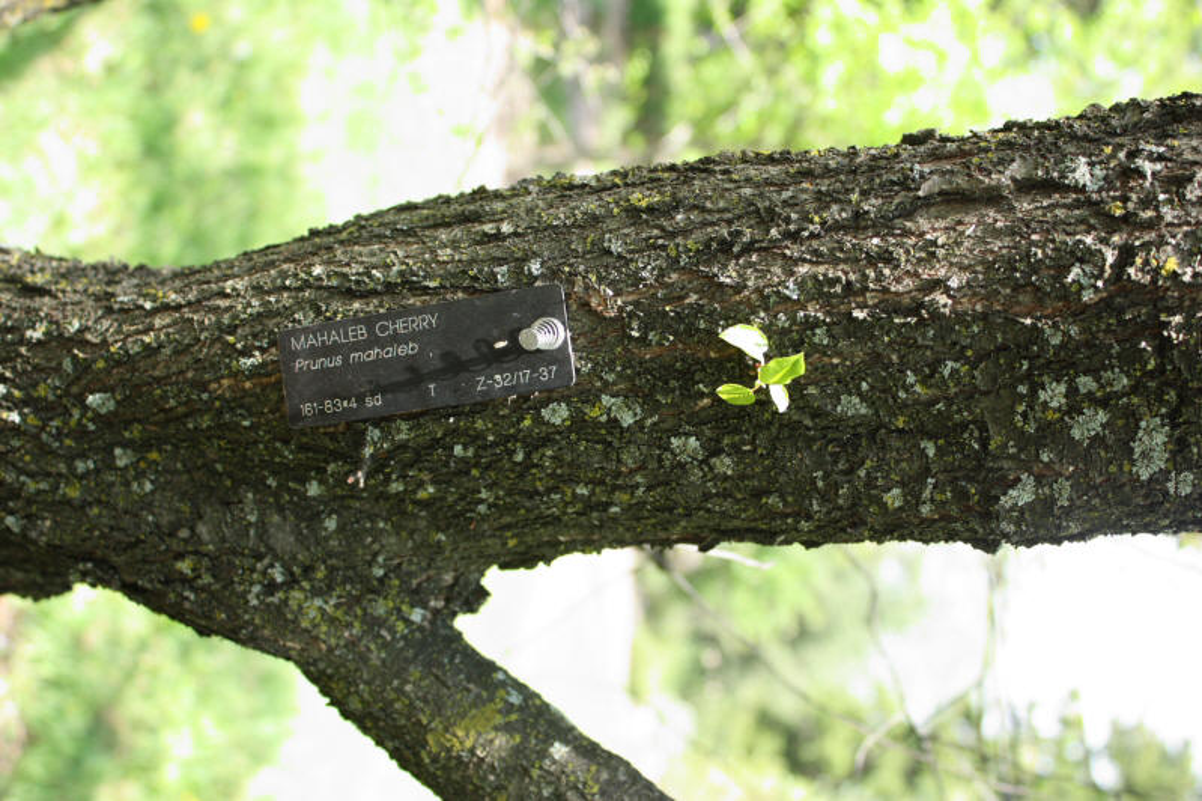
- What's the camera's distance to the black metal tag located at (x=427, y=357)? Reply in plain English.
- Seen from the camera, the black metal tag located at (x=427, y=357) lies at a depth of 15.4 inches.
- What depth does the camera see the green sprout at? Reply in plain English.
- The distance between the lens and the green sprout is 14.0 inches.
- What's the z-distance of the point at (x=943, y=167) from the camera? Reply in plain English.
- Along the camera's viewing axis, the point at (x=943, y=167) is 14.6 inches out.
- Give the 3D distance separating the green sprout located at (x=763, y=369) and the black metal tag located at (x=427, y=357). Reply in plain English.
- The Euclidean distance from the green sprout located at (x=763, y=369) to the black metal tag located at (x=427, y=357) measures 4.3 inches.
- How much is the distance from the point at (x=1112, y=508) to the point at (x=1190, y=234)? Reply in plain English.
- The Euclidean distance from the point at (x=1112, y=508) to the point at (x=1190, y=234) measures 3.3 inches.
